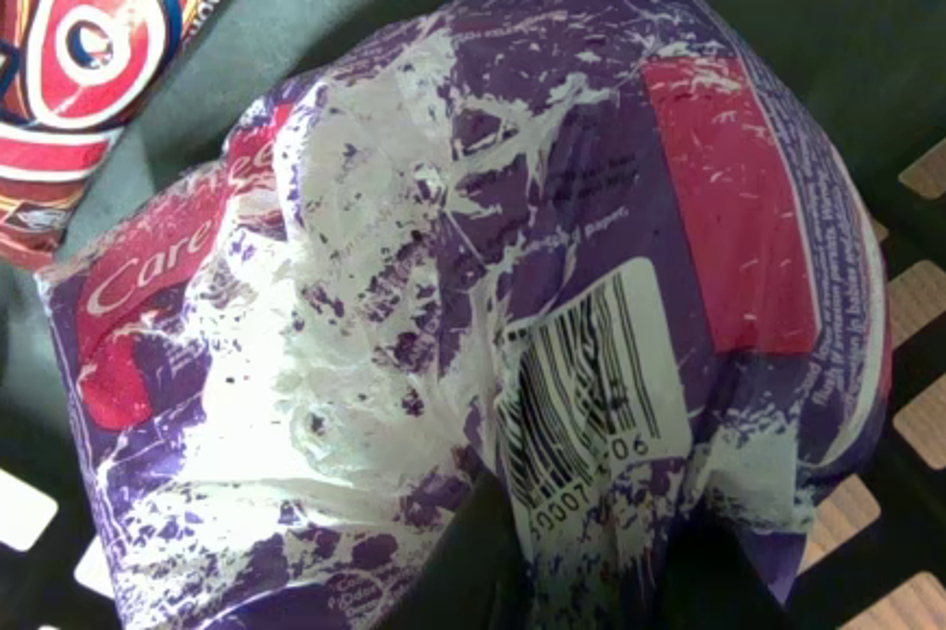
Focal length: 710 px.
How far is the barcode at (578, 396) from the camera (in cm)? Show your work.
Physical size ≈ 1.5 cm
Opposite edges: (498, 414), (645, 381)
Size in the image = sqrt((645 - 498)^2 + (414 - 381)^2) = 151 px
Depth = focal length * physical size / size in the image = 710 * 1.5 / 151 = 7.1 cm
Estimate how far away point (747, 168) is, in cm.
7.4
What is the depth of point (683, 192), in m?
0.073
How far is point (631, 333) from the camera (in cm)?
6.9
